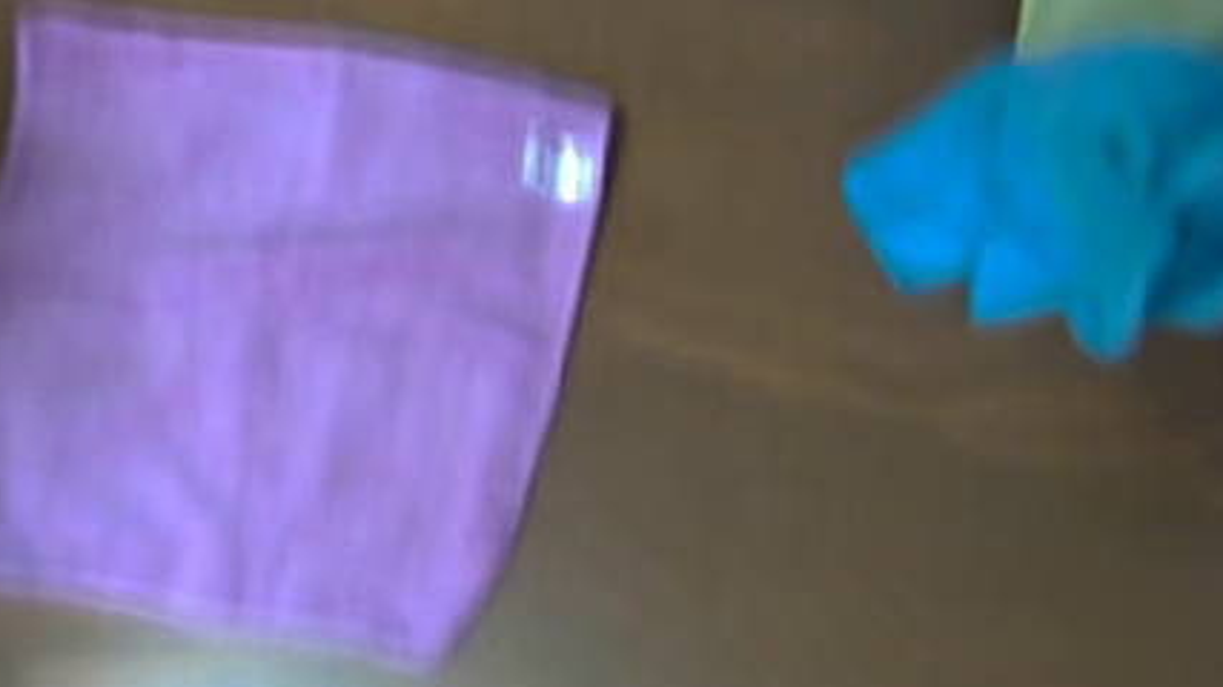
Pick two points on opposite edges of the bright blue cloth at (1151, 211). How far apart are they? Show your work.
Actual size ≈ 12.0 cm
Edges: (1126, 45), (1170, 328)
Apparent size = √((1170 − 1126)² + (328 − 45)²) = 286 px
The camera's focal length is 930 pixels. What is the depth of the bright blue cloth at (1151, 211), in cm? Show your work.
Distance = focal length × actual size ÷ apparent size = 930 × 12.0 ÷ 286 = 39.0 cm
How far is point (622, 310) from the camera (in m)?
0.438
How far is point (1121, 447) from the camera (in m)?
0.409
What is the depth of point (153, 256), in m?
0.463
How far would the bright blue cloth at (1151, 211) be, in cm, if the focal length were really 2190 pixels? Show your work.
Distance = focal length × actual size ÷ apparent size = 2190 × 12.0 ÷ 286 = 91.9 cm
